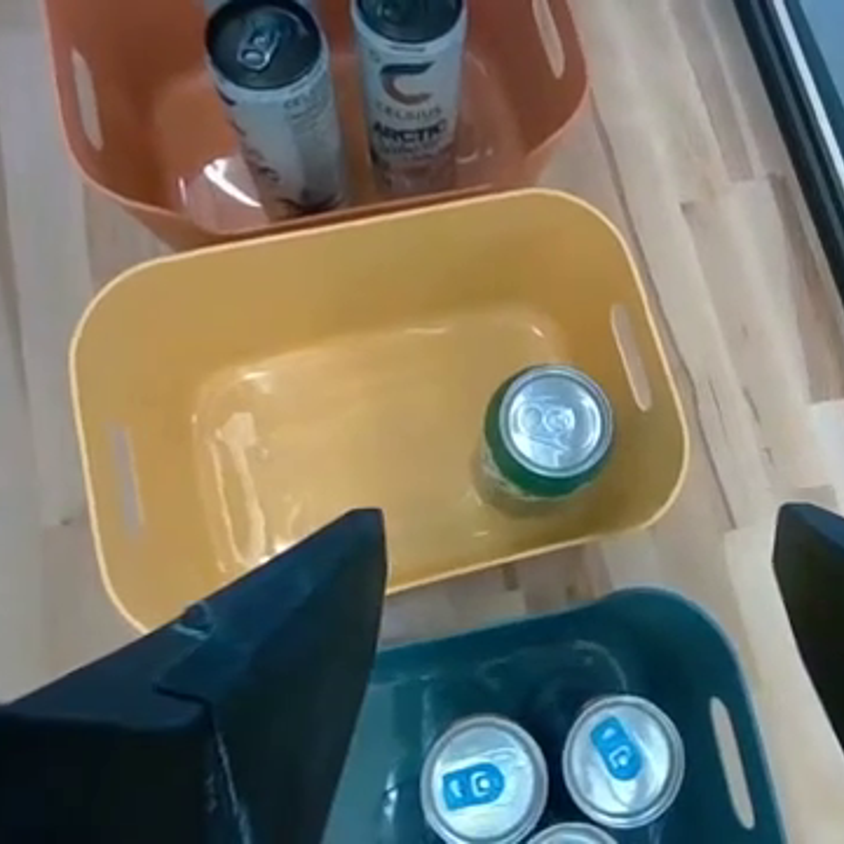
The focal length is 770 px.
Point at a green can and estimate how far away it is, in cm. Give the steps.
Position in the image: (549, 418)
Edge pixels: (547, 366), (547, 500)
Size in the image = 500 - 366 = 134 px
Physical size ≈ 6.4 cm
Depth = focal length · physical size / size in the image = 770 · 6.4 / 134 = 36.8 cm
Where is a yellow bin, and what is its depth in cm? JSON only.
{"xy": [294, 359], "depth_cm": 47.3}
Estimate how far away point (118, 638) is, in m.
0.427
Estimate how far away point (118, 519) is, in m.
0.345
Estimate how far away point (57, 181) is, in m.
0.488
